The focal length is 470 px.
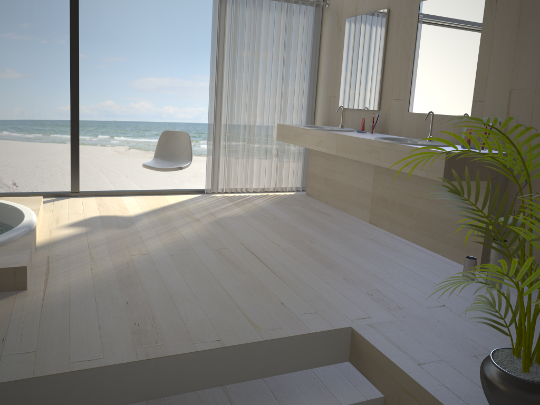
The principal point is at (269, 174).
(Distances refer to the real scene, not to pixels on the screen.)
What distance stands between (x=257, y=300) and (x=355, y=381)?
0.61m

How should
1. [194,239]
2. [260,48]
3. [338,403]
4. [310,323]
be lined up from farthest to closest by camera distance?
[260,48] → [194,239] → [310,323] → [338,403]

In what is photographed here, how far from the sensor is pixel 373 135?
382 cm

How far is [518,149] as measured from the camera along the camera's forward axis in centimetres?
142

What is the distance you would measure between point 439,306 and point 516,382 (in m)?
1.00

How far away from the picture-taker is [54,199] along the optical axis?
4242mm

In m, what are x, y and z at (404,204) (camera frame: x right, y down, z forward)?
(1.05, 0.24, 3.66)

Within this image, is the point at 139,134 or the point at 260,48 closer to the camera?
the point at 260,48

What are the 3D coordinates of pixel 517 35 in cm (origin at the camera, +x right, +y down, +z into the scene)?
(153, -86, 288)

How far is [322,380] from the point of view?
2016mm

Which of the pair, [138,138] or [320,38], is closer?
[320,38]

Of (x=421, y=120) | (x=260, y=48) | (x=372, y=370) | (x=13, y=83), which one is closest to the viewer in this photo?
(x=372, y=370)

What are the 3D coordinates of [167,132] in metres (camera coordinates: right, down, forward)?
(-0.96, -0.39, 4.39)

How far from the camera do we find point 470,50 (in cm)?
322

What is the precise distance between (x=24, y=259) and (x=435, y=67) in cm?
302

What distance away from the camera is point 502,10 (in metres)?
2.98

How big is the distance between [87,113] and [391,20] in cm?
1178

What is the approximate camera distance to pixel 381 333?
2.11m

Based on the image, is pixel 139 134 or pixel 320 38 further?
pixel 139 134

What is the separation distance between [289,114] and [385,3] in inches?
59.0

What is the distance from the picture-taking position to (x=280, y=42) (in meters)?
4.87

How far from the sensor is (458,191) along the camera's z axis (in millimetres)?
1660

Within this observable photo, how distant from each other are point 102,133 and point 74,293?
41.3 feet
